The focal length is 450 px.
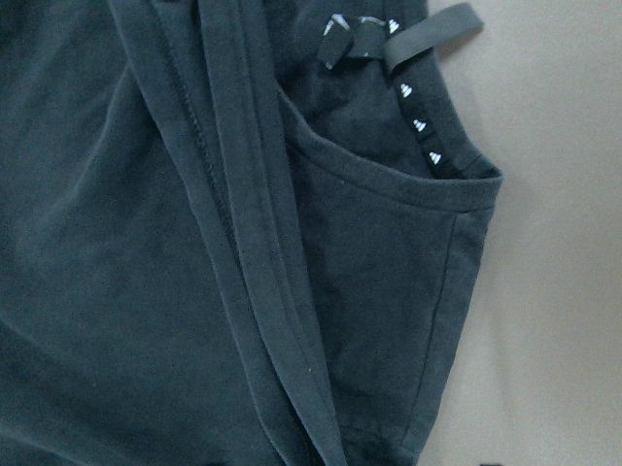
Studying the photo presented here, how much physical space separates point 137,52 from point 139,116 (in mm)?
34

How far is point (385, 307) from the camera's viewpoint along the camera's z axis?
0.764 feet

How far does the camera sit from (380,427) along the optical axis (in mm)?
237

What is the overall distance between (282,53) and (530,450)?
0.242 m

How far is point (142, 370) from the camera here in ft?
0.831

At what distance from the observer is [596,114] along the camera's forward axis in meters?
0.222

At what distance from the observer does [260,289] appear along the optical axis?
0.766 ft

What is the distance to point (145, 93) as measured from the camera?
246 millimetres

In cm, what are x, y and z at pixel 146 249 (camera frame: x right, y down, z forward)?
(-9.4, 1.0, 25.4)

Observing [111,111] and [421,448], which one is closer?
[421,448]

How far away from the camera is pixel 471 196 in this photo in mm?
223

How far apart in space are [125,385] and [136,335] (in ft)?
0.098

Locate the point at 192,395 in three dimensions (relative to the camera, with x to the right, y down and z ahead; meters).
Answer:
(-0.066, 0.091, 0.249)

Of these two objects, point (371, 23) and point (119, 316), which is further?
point (119, 316)

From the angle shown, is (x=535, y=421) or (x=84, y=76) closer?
(x=535, y=421)

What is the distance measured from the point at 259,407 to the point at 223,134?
144 mm

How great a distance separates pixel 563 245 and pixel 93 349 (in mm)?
260

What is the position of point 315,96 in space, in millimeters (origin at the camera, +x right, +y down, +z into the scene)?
(2, -71, 237)

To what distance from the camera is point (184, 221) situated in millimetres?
251

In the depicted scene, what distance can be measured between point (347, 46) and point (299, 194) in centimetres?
8.1

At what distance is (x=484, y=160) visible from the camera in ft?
0.736
